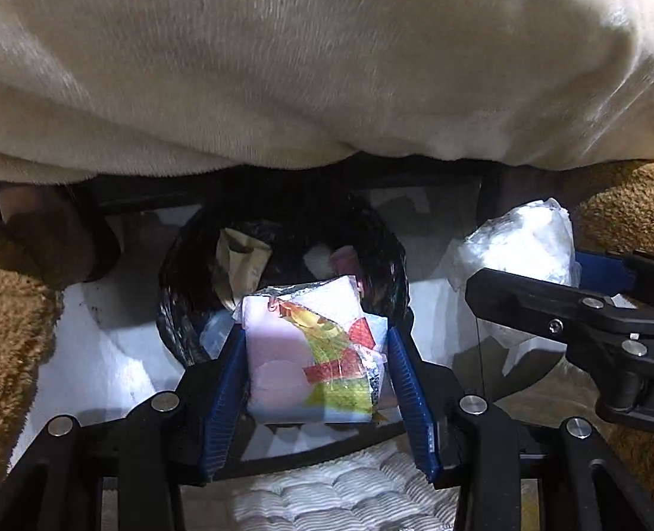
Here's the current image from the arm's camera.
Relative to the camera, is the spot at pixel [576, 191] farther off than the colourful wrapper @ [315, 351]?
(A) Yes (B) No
A
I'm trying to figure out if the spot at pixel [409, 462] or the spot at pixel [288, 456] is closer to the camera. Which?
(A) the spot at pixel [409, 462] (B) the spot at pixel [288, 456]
A
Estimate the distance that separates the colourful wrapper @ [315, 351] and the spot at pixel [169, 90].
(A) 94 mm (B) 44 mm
A
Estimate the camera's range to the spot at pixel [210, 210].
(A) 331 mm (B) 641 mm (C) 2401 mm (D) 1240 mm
A
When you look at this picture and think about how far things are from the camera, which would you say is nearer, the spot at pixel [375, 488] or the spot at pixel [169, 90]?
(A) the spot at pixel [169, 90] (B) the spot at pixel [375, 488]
A
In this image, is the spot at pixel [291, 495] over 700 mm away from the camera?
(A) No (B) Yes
A
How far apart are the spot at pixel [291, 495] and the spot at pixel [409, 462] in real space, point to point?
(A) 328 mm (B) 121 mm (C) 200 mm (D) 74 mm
B
